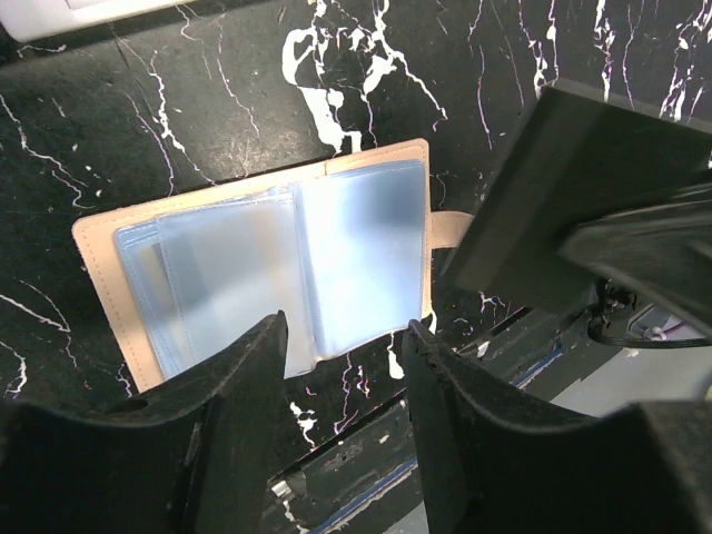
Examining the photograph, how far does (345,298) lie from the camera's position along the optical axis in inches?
8.73

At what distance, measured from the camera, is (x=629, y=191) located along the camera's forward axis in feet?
0.455

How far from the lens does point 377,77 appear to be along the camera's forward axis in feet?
0.630

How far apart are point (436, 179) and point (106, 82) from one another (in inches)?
6.12

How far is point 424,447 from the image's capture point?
108 mm

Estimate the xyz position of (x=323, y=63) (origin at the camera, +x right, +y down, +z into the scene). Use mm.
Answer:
(-10, -84, 178)

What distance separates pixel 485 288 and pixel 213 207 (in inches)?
4.44

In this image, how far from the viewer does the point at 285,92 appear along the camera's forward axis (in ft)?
0.573

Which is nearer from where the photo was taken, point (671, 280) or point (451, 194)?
point (671, 280)

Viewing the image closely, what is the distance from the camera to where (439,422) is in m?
0.092

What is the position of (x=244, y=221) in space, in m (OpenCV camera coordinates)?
(-0.043, -0.020, 0.182)

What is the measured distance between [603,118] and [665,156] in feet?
0.084

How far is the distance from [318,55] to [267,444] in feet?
0.480

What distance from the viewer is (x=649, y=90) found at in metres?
0.295

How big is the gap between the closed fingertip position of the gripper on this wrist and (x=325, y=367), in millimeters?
101

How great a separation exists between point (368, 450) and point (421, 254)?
14.5 centimetres

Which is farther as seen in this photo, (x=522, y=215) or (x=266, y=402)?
(x=522, y=215)

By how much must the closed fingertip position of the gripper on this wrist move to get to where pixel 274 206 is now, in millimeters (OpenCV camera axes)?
(-30, -46, 36)

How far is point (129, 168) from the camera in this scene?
15.7cm

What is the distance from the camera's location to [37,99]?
0.137 m

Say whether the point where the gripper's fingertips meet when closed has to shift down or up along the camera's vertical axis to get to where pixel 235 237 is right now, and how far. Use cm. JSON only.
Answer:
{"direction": "up", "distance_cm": 3.2}

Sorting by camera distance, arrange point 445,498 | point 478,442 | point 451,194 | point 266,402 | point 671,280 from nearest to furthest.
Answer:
point 478,442 < point 445,498 < point 266,402 < point 671,280 < point 451,194

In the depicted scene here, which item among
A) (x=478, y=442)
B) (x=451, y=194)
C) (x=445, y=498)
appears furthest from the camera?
(x=451, y=194)

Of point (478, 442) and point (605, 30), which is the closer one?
point (478, 442)

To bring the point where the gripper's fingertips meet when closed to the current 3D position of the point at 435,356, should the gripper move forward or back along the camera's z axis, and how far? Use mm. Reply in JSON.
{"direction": "back", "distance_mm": 46}

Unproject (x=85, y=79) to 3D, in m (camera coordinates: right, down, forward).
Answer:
(-0.086, -0.062, 0.141)

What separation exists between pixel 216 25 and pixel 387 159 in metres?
0.092
